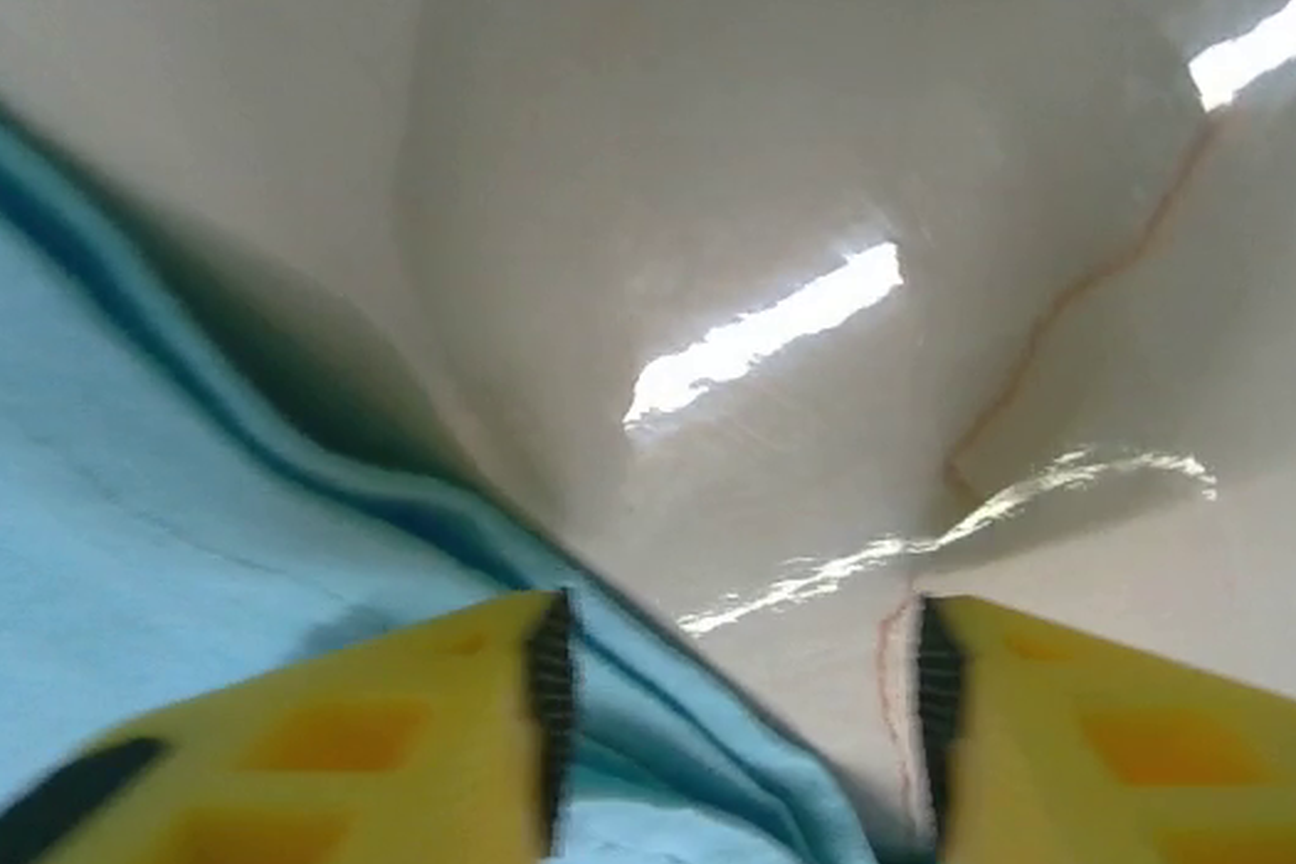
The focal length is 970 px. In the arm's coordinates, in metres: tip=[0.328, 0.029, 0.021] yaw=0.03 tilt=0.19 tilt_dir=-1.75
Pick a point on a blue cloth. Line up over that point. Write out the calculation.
Blue cloth: at (154, 541)
Going straight down, the gripper lands at: (749, 582)
Error right in the picture ~ -0.060 m
Error up in the picture ~ 0.005 m
Picture right, in the arm's axes = (cos(yaw), sin(yaw)) = (cos(0.03), sin(0.03)) = (1.000, 0.030)
Picture up, in the arm's axes = (-sin(yaw), cos(yaw)) = (-0.030, 1.000)
Move = error right * picture right + error up * picture up = -0.060 * (1.000, 0.030) + 0.005 * (-0.030, 1.000) = (-0.060, 0.003) m
Goal = tip + move = (0.328, 0.029) + (-0.060, 0.003) = (0.268, 0.032) m
Distance to move = sqrt((-0.060)**2 + 0.003**2) = 0.060 m
Lined up already (within 0.02 m)? 0.060 >= 0.02, so no
